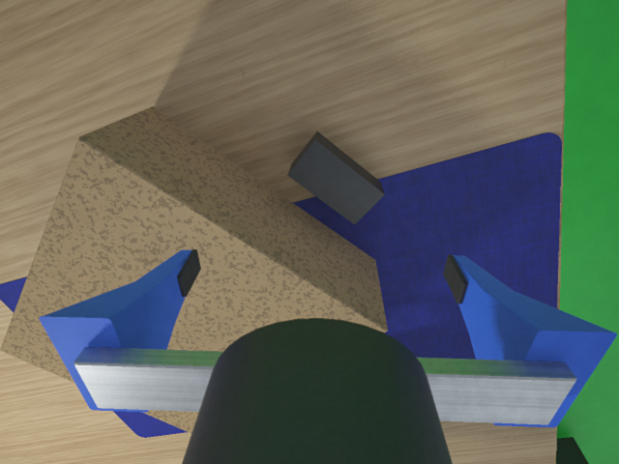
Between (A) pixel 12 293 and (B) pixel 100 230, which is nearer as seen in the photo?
(B) pixel 100 230

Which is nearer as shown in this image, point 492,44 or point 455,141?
point 492,44

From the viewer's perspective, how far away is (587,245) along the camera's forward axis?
128.4 cm

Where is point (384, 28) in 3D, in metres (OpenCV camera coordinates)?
(0.044, -0.119, 0.199)

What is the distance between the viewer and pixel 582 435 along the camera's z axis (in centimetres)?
188.8

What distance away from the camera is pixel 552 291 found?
28.5 centimetres

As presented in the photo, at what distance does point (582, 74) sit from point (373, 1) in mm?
1162

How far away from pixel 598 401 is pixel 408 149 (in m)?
2.25

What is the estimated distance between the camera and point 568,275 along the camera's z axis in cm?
136.0

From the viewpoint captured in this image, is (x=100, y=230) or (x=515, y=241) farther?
(x=515, y=241)

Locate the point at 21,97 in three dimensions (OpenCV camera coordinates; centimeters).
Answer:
(-19.7, -9.3, 23.3)

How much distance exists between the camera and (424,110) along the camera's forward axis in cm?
22.1

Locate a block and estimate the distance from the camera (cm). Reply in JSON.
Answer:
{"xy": [336, 179], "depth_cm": 22.4}

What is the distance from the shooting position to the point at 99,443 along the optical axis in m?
0.47

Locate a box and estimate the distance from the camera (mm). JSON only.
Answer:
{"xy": [170, 207], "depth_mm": 178}

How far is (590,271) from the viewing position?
4.403ft

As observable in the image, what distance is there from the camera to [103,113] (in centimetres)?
23.5

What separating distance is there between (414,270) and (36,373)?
44.0cm
